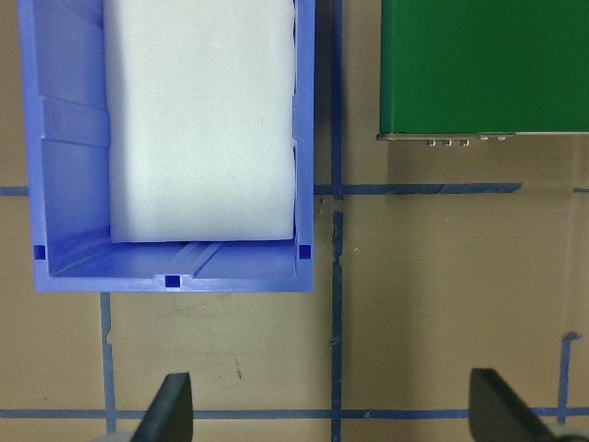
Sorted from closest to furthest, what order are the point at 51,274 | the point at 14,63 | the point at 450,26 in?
the point at 51,274 → the point at 450,26 → the point at 14,63

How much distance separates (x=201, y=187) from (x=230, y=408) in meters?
0.238

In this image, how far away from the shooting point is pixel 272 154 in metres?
0.420

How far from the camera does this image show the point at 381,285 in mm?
464

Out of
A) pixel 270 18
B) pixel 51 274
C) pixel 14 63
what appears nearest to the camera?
pixel 51 274

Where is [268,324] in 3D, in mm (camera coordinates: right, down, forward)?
(-26, 107, 472)

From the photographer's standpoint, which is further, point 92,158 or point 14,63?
point 14,63

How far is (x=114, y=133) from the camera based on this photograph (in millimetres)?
417

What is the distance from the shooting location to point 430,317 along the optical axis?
0.468m

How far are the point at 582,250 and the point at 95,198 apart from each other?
46.9 centimetres

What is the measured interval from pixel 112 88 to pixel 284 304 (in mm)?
265

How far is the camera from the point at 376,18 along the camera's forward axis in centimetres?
43.1

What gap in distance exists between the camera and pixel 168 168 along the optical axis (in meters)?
0.421

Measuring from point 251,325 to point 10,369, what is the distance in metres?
0.263

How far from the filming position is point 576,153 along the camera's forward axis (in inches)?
17.50

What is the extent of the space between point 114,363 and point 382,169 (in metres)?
0.343

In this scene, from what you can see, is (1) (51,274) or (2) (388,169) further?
(2) (388,169)

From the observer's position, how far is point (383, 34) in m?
0.374

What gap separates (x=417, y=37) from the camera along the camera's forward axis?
14.41 inches

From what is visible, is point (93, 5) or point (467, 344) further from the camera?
point (467, 344)

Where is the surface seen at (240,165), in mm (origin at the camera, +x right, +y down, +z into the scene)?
(-50, -51, 421)

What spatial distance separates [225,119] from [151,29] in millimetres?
103

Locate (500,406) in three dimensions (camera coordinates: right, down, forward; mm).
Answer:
(54, 49, 120)
